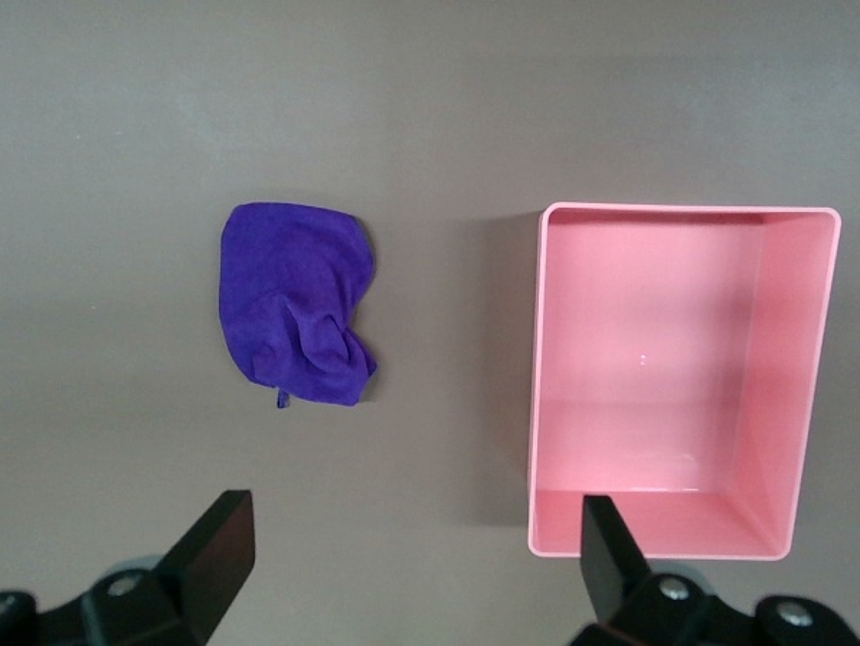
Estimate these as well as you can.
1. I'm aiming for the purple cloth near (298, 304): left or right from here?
Left
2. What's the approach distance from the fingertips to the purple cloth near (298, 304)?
About 37.9 cm
